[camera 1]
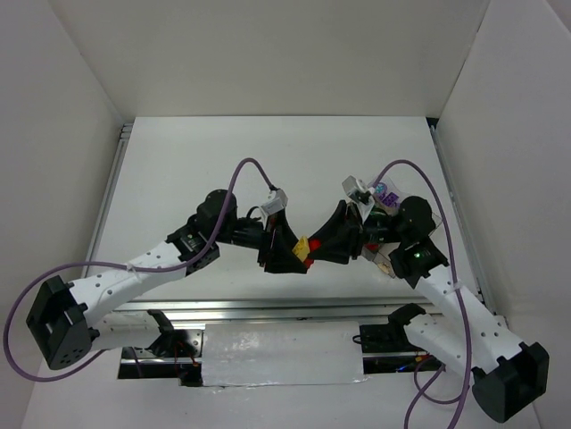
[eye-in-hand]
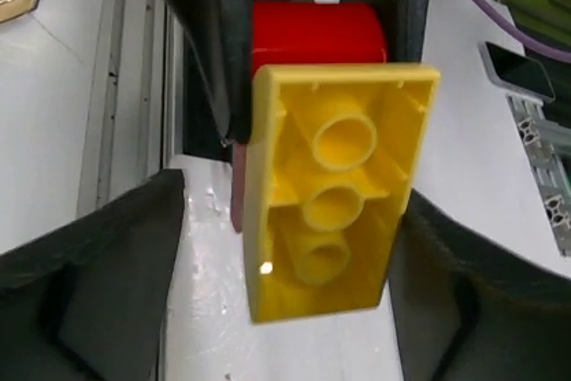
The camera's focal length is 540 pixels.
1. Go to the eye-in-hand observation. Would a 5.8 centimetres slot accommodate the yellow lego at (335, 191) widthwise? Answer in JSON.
{"result": true}
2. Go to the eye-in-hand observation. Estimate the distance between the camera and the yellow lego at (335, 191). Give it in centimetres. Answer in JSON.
{"result_cm": 10.5}
